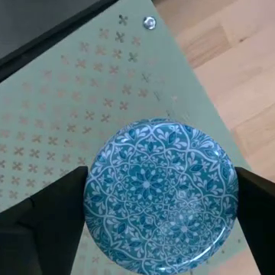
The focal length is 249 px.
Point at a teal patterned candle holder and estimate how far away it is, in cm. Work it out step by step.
Pixel: (159, 194)
Opposite edges: (84, 196), (237, 196)
Span in the image = 237 − 84 = 153 px
True span ≈ 5.7 cm
Depth = focal length × true span ÷ span in the image = 249 × 5.7 ÷ 153 = 9.3 cm
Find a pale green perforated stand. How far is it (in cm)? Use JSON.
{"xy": [34, 115], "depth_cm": 17.3}
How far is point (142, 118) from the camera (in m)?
0.180
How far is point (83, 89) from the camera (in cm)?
17.3
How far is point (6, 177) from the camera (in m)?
0.178
